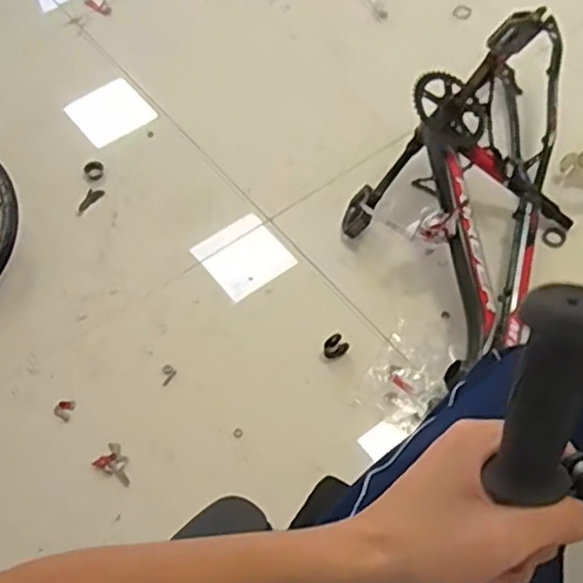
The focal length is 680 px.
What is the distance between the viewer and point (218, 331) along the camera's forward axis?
4.155 feet

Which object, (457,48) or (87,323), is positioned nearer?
(87,323)

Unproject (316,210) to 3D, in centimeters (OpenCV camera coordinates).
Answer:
(4.9, -16.1, 142.3)

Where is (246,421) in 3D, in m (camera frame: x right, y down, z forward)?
(-0.079, 0.229, 1.167)

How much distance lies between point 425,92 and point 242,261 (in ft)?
1.492

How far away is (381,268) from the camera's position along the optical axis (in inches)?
53.59

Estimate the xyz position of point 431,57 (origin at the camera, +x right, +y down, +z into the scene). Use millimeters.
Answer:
(319, -531, 1675)

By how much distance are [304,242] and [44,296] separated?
521mm

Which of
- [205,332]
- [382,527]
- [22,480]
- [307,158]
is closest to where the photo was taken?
[382,527]

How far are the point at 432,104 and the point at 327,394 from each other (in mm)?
586

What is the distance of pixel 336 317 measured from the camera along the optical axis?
1.275 metres

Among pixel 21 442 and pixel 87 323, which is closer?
pixel 21 442

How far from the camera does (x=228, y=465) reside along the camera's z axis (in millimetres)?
1118

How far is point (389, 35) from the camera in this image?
5.631 ft

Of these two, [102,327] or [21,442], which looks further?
[102,327]

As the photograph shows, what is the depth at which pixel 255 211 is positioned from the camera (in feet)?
4.709

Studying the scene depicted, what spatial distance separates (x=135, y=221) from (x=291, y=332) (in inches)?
16.85

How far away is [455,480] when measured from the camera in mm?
321

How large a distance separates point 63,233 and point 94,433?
1.455 feet

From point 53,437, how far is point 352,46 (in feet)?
3.778

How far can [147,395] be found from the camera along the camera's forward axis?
1.196m

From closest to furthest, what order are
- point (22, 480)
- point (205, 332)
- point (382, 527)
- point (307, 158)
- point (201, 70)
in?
point (382, 527) < point (22, 480) < point (205, 332) < point (307, 158) < point (201, 70)

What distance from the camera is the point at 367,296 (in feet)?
4.300
